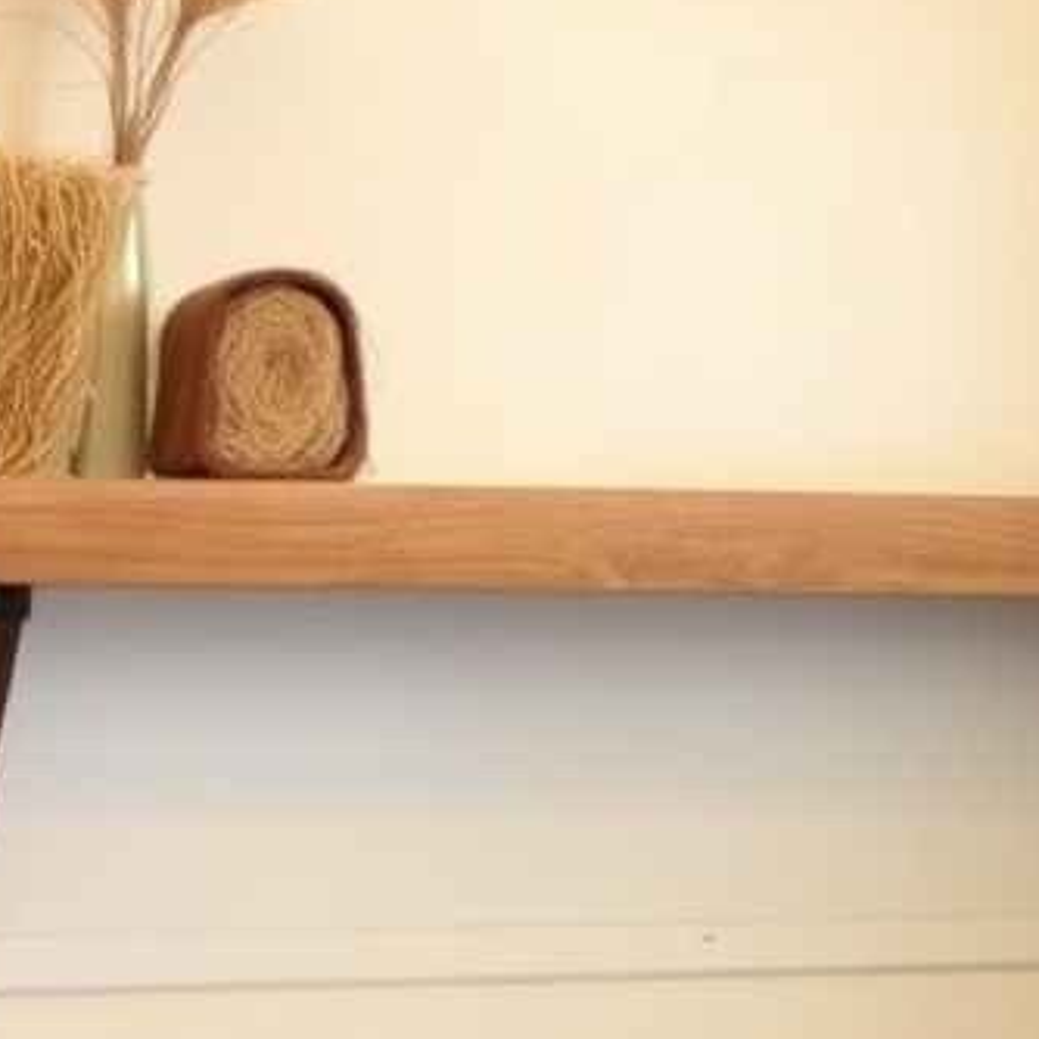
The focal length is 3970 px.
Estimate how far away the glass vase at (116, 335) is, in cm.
208.0
